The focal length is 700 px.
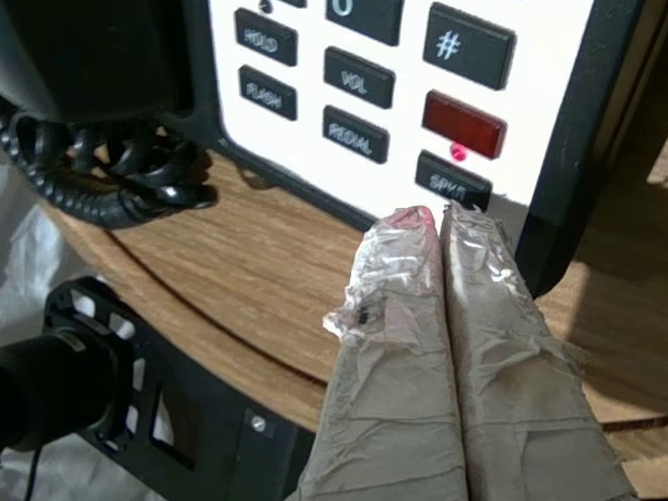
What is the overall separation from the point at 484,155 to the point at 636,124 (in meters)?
0.038

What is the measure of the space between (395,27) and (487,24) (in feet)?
0.052

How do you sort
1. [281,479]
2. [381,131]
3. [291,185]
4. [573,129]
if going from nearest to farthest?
[573,129] < [381,131] < [291,185] < [281,479]

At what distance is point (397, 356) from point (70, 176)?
7.76 inches

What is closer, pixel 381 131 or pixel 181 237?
pixel 381 131

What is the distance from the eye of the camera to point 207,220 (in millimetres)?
229

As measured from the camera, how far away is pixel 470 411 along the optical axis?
0.285ft

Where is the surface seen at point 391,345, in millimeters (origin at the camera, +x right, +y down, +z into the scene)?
(8, 13, 95)

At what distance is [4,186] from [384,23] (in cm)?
65.8

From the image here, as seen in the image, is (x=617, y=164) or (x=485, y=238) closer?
(x=485, y=238)

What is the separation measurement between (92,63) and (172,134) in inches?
1.45

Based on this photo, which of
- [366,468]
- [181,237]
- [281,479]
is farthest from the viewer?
[281,479]

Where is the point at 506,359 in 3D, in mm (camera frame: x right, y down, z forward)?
(24, 15, 93)

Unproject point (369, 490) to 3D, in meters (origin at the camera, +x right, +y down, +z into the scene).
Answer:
(0.004, 0.027, 0.076)

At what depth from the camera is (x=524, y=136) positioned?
0.106 meters

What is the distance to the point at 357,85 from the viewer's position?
0.121 meters

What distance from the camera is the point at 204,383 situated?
1.750 feet

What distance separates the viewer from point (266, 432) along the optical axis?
19.96 inches

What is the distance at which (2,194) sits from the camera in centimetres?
68.5

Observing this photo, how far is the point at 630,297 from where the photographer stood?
5.85 inches

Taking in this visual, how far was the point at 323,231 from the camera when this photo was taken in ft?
0.646

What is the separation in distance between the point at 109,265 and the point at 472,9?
0.689 feet

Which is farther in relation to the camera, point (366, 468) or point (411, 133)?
point (411, 133)
